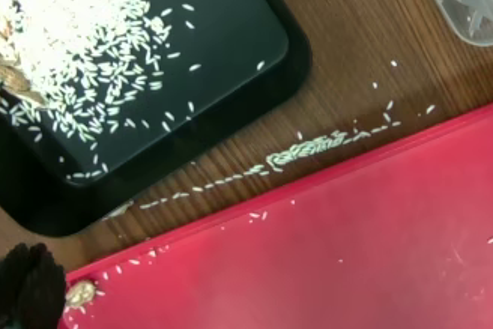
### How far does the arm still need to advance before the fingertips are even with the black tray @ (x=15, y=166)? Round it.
6 in.

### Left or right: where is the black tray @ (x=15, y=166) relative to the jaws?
Left.

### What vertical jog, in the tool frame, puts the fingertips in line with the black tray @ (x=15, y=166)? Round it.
Down: 3 in.

